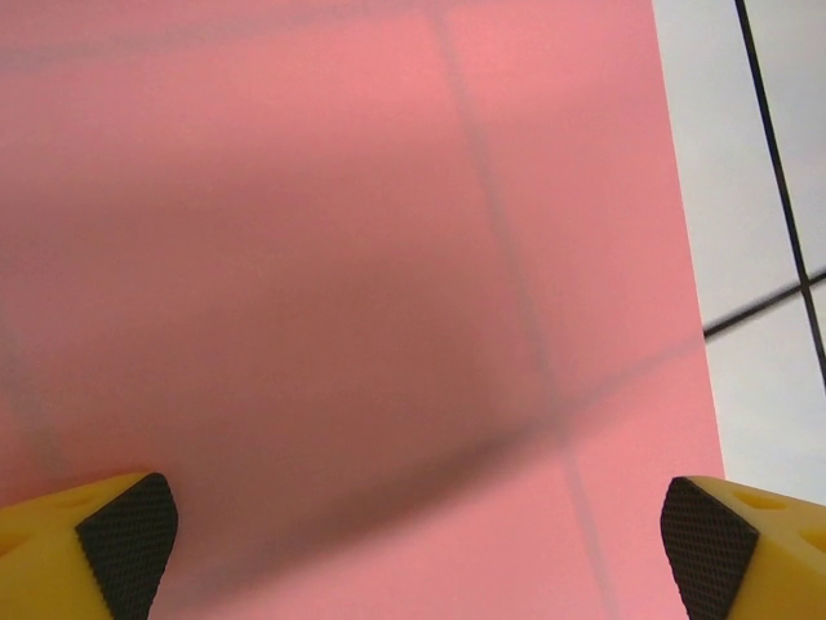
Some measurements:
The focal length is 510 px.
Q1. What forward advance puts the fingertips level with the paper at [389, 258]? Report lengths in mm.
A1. The paper at [389, 258]: 36 mm.

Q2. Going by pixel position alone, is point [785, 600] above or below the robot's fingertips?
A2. Point [785, 600] appears below the robot's fingertips in the 2D image.

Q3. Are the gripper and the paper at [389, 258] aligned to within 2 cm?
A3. No

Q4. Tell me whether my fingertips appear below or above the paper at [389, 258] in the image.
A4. In the image, the fingertips are below the paper at [389, 258].

